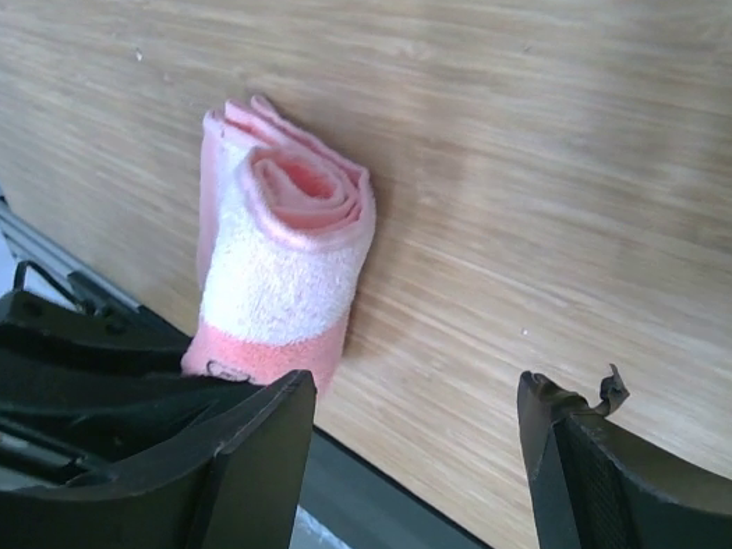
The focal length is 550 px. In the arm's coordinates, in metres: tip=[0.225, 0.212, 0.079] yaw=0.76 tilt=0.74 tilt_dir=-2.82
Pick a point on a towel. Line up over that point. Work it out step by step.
Towel: pixel (287, 208)
Going straight down, the gripper lands at: (538, 283)
Gap right in the image ≈ -0.083 m
Gap up in the image ≈ 0.019 m
Image right, in the arm's axes = (cos(yaw), sin(yaw)) = (cos(0.76), sin(0.76)) = (0.725, 0.689)
Image up, in the arm's axes = (-sin(yaw), cos(yaw)) = (-0.689, 0.725)
Move = gap right × image right + gap up × image up = -0.083 × (0.725, 0.689) + 0.019 × (-0.689, 0.725) = (-0.073, -0.043) m
New position = tip + move = (0.225, 0.212) + (-0.073, -0.043) = (0.152, 0.169) m
Length of the move = √((-0.073)² + (-0.043)²) = 0.085 m
Lined up already (within 0.02 m)? 0.085 ≥ 0.02, so no
